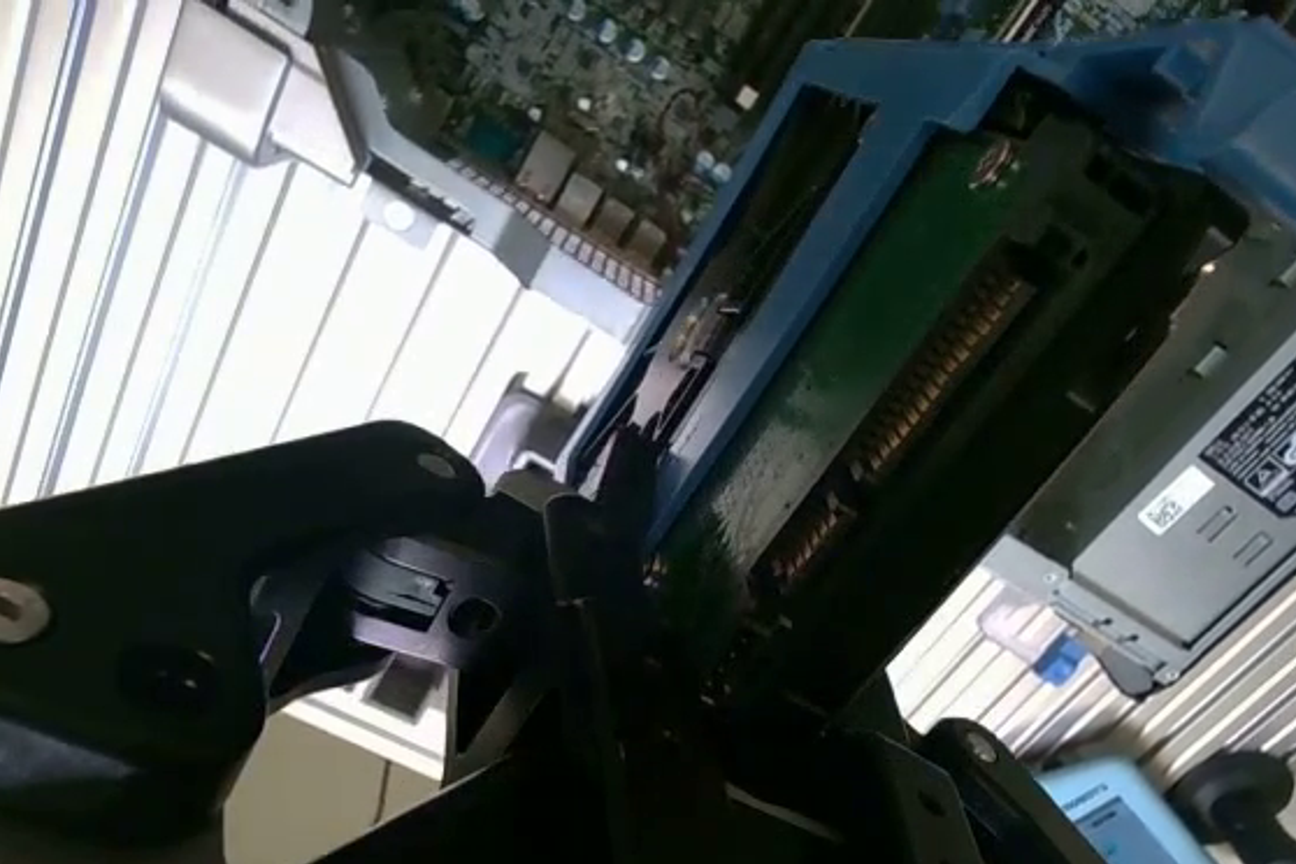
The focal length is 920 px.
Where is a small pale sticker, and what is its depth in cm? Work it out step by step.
Location: (1181, 498)
Endpoints: (1148, 528), (1202, 474)
Apparent size = √((1202 - 1148)² + (528 - 474)²) = 76 px
Real size ≈ 2.6 cm
Distance from the camera = focal length · real size / apparent size = 920 · 2.6 / 76 = 31.5 cm
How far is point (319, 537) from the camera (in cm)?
9.4
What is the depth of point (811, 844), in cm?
9.7
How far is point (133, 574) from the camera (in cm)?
7.8
